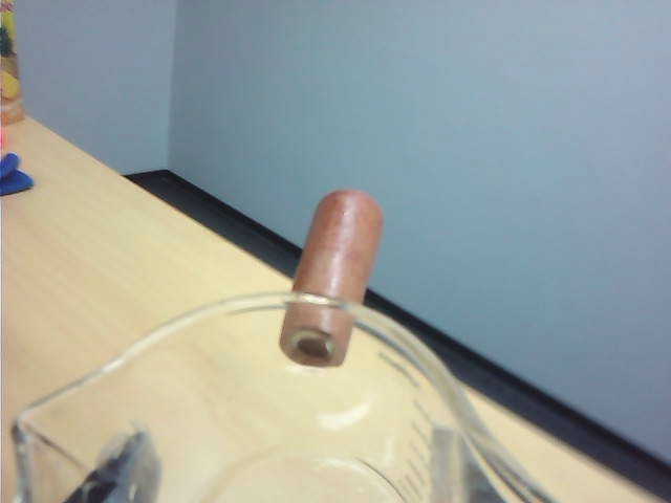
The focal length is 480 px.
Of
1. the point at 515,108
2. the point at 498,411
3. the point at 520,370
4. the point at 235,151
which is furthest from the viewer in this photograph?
the point at 235,151

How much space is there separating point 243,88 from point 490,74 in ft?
3.572

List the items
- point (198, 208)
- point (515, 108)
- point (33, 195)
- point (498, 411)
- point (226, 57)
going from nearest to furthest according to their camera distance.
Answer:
point (498, 411), point (33, 195), point (515, 108), point (226, 57), point (198, 208)

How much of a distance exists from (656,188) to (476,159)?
50.7 centimetres

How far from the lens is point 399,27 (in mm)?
1586

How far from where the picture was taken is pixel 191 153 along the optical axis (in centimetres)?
243.7

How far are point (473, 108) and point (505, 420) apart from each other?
4.059 ft

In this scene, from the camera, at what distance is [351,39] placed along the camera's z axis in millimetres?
1702

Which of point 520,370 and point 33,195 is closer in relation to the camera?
point 33,195

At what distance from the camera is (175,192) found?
2.568m

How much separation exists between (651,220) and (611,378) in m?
0.539

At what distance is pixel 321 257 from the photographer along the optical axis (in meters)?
0.105

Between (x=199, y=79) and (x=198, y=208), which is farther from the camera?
(x=198, y=208)

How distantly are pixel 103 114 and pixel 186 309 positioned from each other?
6.612 ft

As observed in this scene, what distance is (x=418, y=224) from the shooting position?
1.769m

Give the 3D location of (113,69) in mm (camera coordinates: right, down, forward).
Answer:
(-1002, -794, 2108)

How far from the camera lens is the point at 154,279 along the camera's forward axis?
1.805 feet

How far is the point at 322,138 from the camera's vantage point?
6.255 feet

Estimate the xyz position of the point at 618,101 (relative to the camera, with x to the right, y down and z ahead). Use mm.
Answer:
(745, -401, 1290)

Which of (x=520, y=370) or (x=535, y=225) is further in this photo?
(x=520, y=370)

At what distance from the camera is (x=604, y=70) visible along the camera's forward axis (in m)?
1.288

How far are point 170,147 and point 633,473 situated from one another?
2.430 metres

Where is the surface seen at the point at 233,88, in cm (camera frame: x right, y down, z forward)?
(-47.9, -71.5, 211.7)
